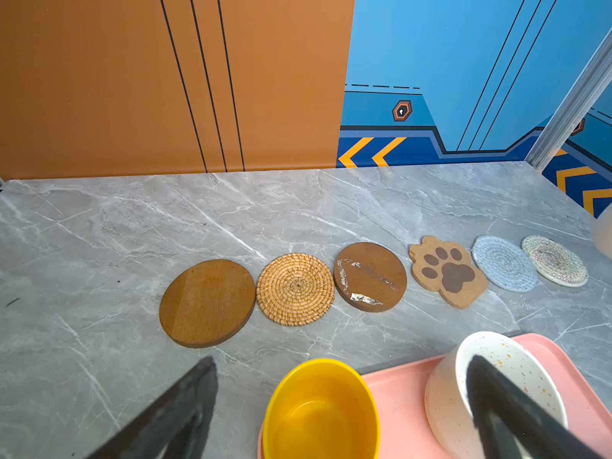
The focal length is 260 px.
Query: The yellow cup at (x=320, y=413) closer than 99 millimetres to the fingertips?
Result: No
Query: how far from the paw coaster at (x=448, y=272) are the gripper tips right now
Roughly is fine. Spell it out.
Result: Three hundred fifty-five millimetres
